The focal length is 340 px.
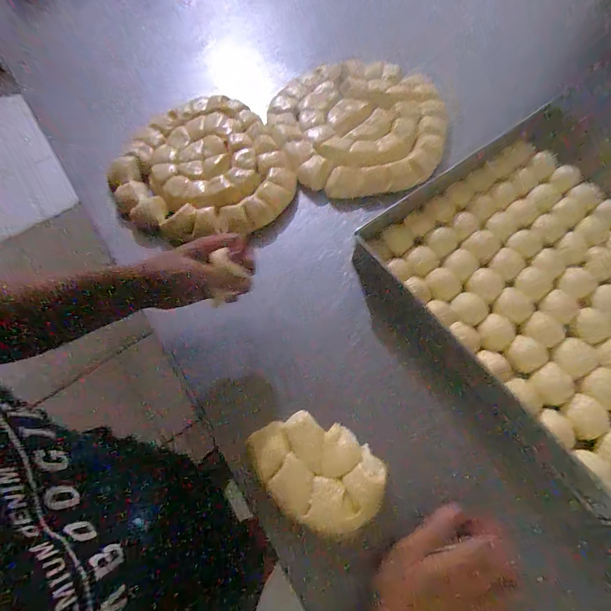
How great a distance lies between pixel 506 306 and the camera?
435 mm

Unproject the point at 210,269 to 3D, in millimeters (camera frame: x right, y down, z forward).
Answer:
(-96, -37, 349)

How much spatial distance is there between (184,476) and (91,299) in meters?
0.212

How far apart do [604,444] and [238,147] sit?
0.623 m

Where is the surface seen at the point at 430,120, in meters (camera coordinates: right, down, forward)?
(0.212, -0.313, 0.581)

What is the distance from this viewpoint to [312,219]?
20.49 inches

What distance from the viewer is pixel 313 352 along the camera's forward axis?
438 mm

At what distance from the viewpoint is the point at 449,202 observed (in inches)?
19.16

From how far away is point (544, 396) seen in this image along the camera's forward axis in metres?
0.386

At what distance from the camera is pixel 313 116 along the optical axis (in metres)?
0.587

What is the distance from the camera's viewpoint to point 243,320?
0.440 metres

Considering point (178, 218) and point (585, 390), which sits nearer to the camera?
point (585, 390)

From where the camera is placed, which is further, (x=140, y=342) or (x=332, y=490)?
(x=140, y=342)

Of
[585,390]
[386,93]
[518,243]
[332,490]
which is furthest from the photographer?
[386,93]

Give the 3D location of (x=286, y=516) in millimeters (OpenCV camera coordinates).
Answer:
(-19, 211, 343)

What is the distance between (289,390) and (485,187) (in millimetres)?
405

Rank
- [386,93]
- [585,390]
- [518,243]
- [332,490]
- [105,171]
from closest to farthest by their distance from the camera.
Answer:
1. [332,490]
2. [585,390]
3. [518,243]
4. [105,171]
5. [386,93]

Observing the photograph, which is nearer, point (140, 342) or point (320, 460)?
point (320, 460)

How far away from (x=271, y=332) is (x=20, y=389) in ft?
0.885

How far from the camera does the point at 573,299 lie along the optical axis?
43.7cm

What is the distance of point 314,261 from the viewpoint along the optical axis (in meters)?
0.487

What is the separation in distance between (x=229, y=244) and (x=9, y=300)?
231mm

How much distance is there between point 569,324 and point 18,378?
2.059ft
